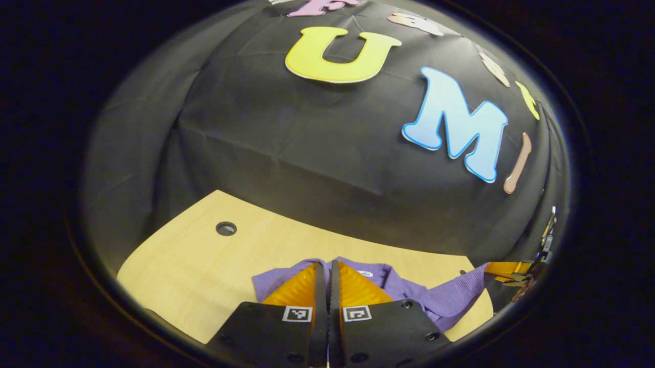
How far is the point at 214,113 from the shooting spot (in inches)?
17.67

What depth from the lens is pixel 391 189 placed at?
0.428 meters

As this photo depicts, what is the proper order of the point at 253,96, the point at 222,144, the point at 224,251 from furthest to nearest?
the point at 222,144 → the point at 253,96 → the point at 224,251

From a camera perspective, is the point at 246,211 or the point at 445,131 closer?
the point at 445,131

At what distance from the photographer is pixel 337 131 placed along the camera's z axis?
1.338ft

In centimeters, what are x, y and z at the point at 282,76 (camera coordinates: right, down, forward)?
(-14.2, -39.6, 38.9)

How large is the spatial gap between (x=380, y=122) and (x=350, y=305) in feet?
1.418

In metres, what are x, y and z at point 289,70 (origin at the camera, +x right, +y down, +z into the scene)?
(-0.120, -0.423, 0.381)

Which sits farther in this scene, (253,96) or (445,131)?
(253,96)

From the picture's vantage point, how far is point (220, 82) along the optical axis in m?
0.400

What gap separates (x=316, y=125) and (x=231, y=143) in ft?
1.001

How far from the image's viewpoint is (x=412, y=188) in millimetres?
417

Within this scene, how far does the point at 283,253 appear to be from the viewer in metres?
0.358

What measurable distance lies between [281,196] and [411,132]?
433 millimetres

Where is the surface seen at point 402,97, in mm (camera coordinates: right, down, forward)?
(212, -288, 358)

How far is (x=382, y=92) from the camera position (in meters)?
0.365

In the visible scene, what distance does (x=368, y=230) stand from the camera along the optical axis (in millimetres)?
490

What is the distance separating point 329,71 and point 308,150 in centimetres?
29.1

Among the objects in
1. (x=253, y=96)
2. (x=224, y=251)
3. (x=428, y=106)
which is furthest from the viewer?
(x=253, y=96)

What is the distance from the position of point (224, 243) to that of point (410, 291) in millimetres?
498

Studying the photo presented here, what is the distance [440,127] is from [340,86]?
31.4 centimetres

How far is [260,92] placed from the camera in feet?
1.351
